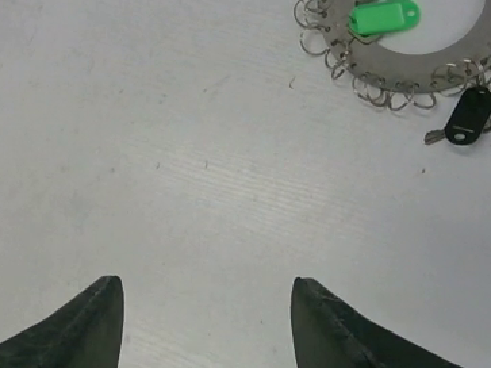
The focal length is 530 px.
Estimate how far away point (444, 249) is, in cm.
34.6
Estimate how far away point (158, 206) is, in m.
0.405
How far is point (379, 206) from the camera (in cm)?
36.1
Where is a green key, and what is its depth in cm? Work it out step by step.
Position in the image: (395, 15)
Edge pixels: (350, 23), (419, 12)
Size in the image = √((419 - 350)² + (23 - 12)²) = 70 px
True size ≈ 4.8 cm
Distance from the camera = focal length × true size / size in the image = 530 × 4.8 / 70 = 36.3 cm
